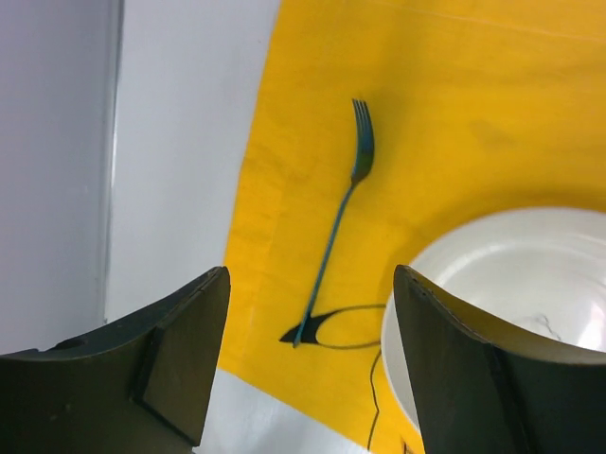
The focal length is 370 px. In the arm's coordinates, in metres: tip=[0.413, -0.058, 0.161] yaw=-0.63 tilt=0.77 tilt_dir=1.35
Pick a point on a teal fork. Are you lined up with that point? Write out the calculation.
Teal fork: at (364, 156)
Spot straight below the gripper: (380, 221)
Offset right in the picture ≈ -0.013 m
Offset up in the picture ≈ 0.048 m
Picture right, in the arm's axes = (cos(yaw), sin(yaw)) = (cos(-0.63), sin(-0.63)) = (0.808, -0.589)
Picture up, in the arm's axes = (-sin(yaw), cos(yaw)) = (0.589, 0.808)
Move = offset right × picture right + offset up × picture up = -0.013 × (0.808, -0.589) + 0.048 × (0.589, 0.808) = (0.018, 0.046) m
New position = tip + move = (0.413, -0.058) + (0.018, 0.046) = (0.431, -0.012) m
Length of the move = √(0.018² + 0.046²) = 0.049 m
Lined up (within 0.02 m)? 0.049 ≥ 0.02, so no
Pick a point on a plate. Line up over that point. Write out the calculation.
Plate: at (511, 285)
Spot straight below the gripper: (380, 221)
Offset right in the picture ≈ 0.090 m
Offset up in the picture ≈ -0.036 m
Picture right, in the arm's axes = (cos(yaw), sin(yaw)) = (cos(-0.63), sin(-0.63)) = (0.808, -0.589)
Picture up, in the arm's axes = (-sin(yaw), cos(yaw)) = (0.589, 0.808)
Move = offset right × picture right + offset up × picture up = 0.090 × (0.808, -0.589) + (-0.036) × (0.589, 0.808) = (0.052, -0.082) m
New position = tip + move = (0.413, -0.058) + (0.052, -0.082) = (0.465, -0.140) m
Length of the move = √(0.052² + (-0.082)²) = 0.097 m
Lined up to begin with (within 0.02 m)? 0.097 ≥ 0.02, so no
